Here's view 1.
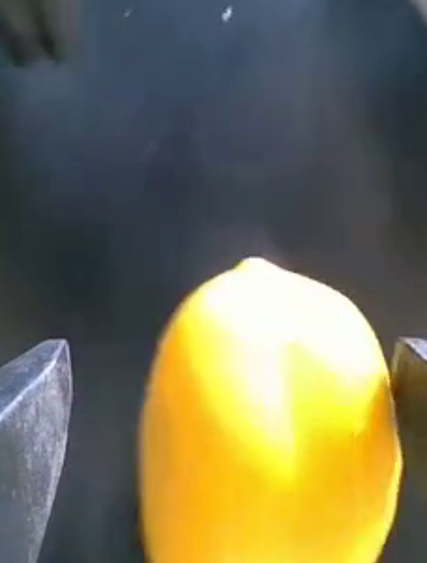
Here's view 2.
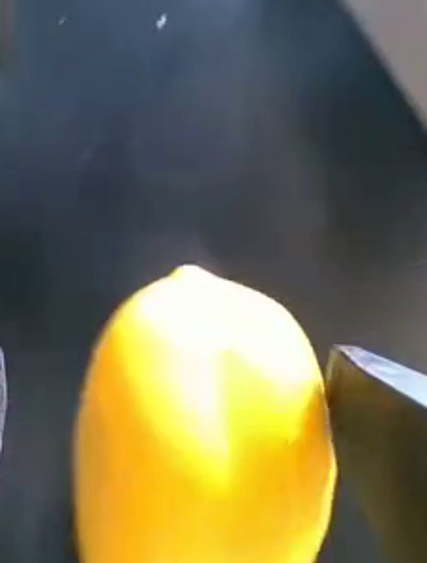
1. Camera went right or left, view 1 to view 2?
right
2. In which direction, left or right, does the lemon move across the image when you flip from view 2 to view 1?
right
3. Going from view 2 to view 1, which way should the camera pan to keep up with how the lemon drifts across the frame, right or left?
right
